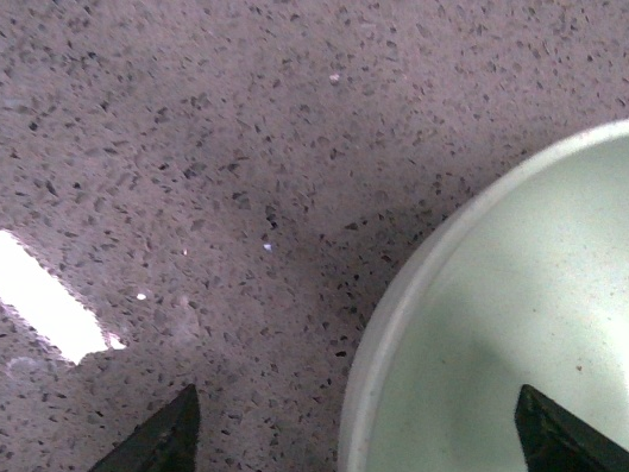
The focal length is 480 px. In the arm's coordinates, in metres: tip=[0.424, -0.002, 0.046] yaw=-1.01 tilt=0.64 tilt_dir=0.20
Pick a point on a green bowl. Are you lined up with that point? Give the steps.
Green bowl: pixel (551, 285)
Where the gripper would land, going straight down: (312, 382)
Gap right in the picture ≈ 0.066 m
Gap up in the picture ≈ 0.027 m
Picture right, in the arm's axes = (cos(yaw), sin(yaw)) = (cos(-1.01), sin(-1.01)) = (0.532, -0.847)
Picture up, in the arm's axes = (-sin(yaw), cos(yaw)) = (0.847, 0.532)
Move = gap right * picture right + gap up * picture up = 0.066 * (0.532, -0.847) + 0.027 * (0.847, 0.532) = (0.058, -0.042) m
Goal = tip + move = (0.424, -0.002) + (0.058, -0.042) = (0.482, -0.044) m
Length of the move = sqrt(0.058^2 + (-0.042)^2) = 0.072 m
Lined up (within 0.02 m)? 0.072 >= 0.02, so no
